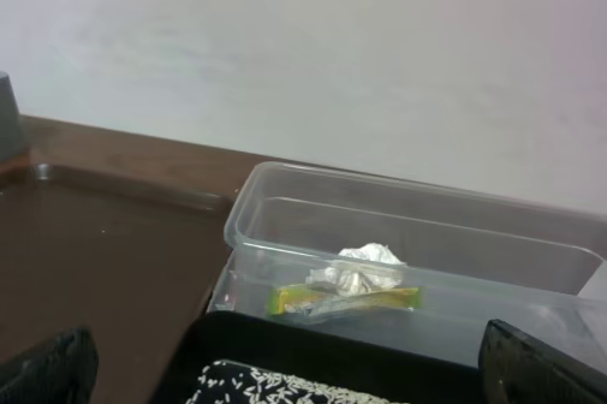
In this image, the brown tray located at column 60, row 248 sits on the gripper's left.
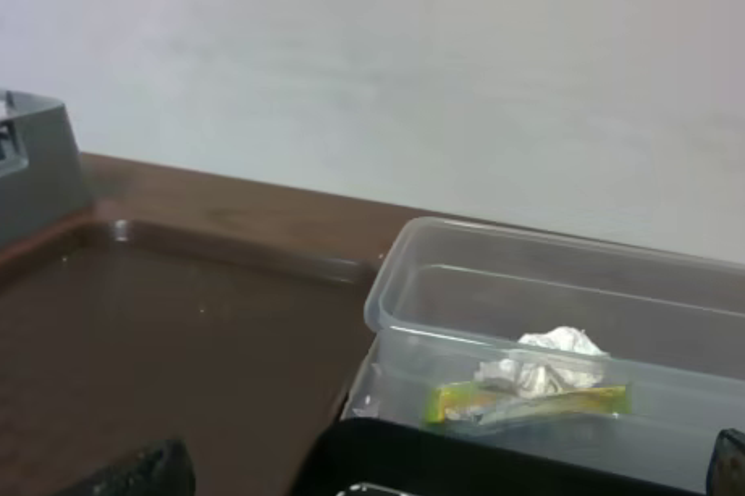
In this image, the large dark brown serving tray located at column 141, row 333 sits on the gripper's left.
